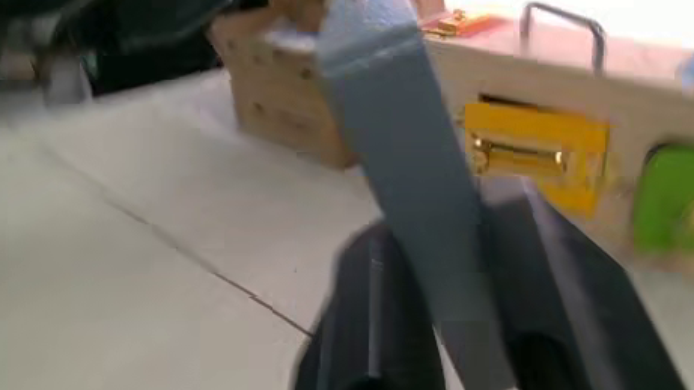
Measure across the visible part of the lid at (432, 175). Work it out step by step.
Actual size ≈ 1.4 cm
Endpoints: (376, 195), (467, 164)
Apparent size = sqrt((467 - 376)^2 + (195 - 164)^2) = 96 px
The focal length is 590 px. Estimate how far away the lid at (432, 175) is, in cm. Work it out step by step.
Distance = focal length * actual size / apparent size = 590 * 1.4 / 96 = 8.6 cm
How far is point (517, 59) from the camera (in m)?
0.442
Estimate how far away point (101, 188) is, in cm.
54.3
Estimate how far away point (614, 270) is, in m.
0.071
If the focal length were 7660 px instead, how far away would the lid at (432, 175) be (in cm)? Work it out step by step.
Distance = focal length * actual size / apparent size = 7660 * 1.4 / 96 = 111.7 cm
